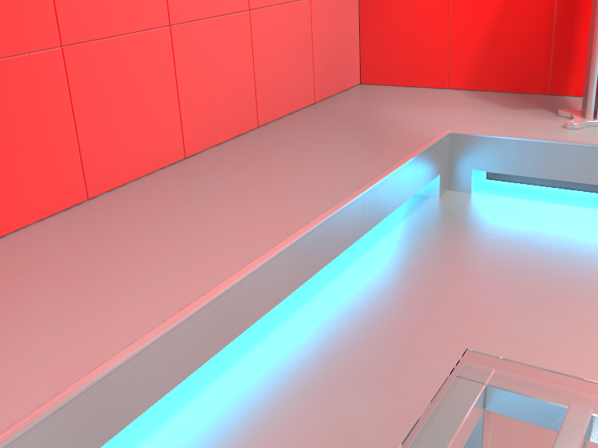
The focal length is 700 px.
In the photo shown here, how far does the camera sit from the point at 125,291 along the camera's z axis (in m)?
1.67

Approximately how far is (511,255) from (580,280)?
0.81 ft

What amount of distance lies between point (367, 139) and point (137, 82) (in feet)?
3.08

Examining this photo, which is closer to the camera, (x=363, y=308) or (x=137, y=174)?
(x=363, y=308)

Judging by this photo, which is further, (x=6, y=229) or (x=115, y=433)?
(x=6, y=229)

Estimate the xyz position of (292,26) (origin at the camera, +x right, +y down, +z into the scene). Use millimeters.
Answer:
(-29, -905, 3183)

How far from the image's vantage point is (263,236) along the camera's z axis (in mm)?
1935

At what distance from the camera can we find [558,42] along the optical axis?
3249mm

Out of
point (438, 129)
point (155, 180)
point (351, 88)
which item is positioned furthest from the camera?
point (351, 88)

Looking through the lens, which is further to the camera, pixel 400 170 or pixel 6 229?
pixel 400 170

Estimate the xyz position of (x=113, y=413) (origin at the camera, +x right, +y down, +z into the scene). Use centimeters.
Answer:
(-37, 38, 139)

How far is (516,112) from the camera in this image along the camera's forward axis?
3073 mm

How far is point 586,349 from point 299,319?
76 cm

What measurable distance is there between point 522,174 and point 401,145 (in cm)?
49

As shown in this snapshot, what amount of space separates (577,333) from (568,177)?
0.96 meters

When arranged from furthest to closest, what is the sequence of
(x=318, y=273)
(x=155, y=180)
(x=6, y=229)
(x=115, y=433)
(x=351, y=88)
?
(x=351, y=88) → (x=155, y=180) → (x=318, y=273) → (x=6, y=229) → (x=115, y=433)

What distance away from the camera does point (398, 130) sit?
290cm

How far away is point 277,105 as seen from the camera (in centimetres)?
318

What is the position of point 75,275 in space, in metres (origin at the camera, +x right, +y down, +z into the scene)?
(-0.57, 0.13, 1.77)

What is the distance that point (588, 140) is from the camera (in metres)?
2.63

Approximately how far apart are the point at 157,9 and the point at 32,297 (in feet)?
3.98

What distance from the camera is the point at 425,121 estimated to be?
3.02 meters

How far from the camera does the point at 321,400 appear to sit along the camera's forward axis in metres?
1.65
